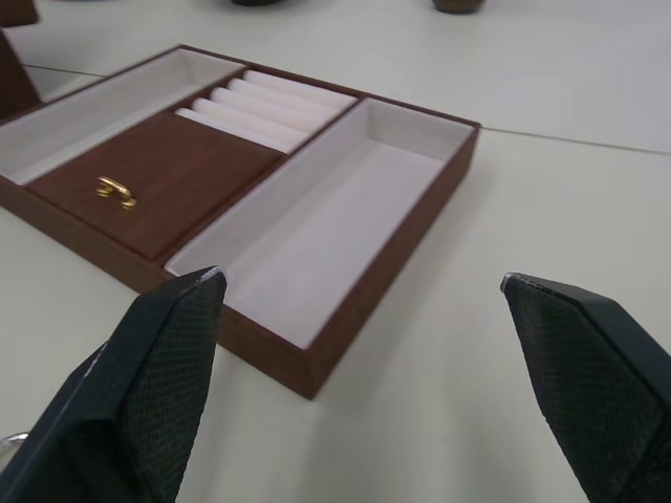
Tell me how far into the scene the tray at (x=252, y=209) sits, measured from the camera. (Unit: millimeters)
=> 176 mm
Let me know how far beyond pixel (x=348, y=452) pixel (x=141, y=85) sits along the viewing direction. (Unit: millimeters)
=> 132 mm
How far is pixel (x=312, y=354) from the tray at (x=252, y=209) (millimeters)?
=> 78 mm
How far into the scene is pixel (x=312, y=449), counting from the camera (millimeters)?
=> 125 mm
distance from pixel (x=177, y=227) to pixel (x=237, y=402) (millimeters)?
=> 68 mm
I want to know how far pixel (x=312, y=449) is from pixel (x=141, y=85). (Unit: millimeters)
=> 241 mm
